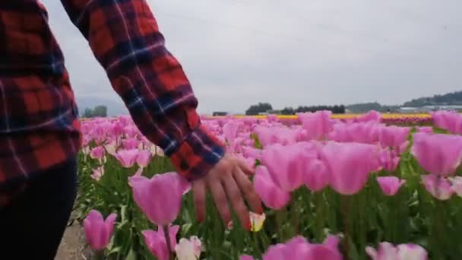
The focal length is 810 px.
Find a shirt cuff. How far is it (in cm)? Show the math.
Location: (197, 153)
Opposite edges: (179, 173), (214, 136)
Size in the image = √((214 − 179)² + (173 − 136)²) = 51 px
True size ≈ 9.0 cm
Depth = focal length × true size ÷ size in the image = 810 × 9.0 ÷ 51 = 142.9 cm
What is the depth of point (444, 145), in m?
1.813
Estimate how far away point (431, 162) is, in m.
1.853
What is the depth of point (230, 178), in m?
1.412
